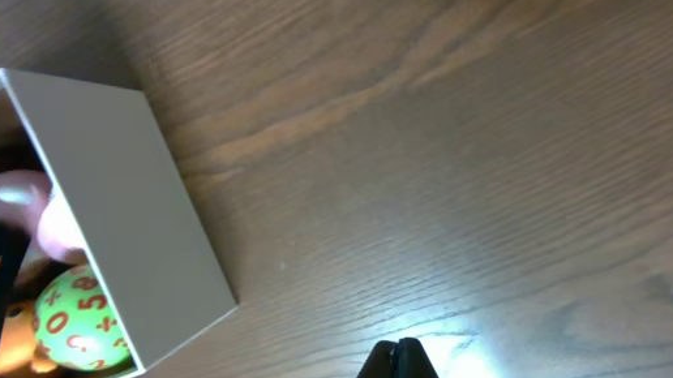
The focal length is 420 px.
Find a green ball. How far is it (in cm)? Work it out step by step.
Location: (78, 331)
Edges: (52, 282), (96, 370)
Size in the image = sqrt((96 - 52)**2 + (370 - 282)**2) = 98 px
True size ~ 6.1 cm
Distance from the camera = focal length * true size / size in the image = 420 * 6.1 / 98 = 26.1 cm
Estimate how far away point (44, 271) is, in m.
0.329
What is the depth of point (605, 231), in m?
0.281
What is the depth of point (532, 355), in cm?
30.2
